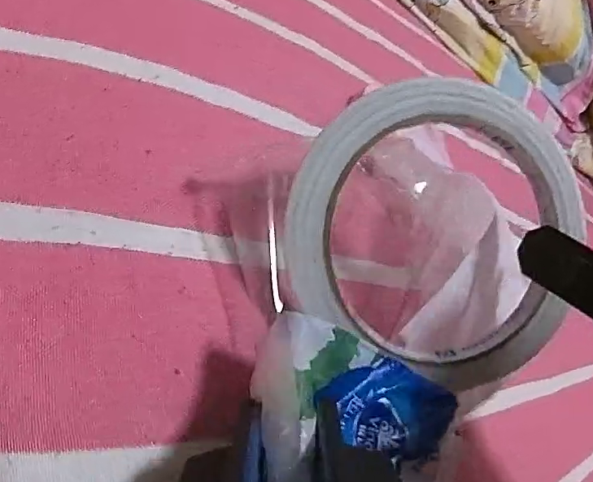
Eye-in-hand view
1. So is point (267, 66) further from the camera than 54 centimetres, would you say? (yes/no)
No
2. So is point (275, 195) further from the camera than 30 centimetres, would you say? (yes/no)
No
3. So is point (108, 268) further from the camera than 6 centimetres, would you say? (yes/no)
Yes
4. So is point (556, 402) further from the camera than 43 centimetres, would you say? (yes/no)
No
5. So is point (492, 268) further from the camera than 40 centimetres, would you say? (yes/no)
No
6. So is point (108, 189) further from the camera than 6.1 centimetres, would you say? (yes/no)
Yes
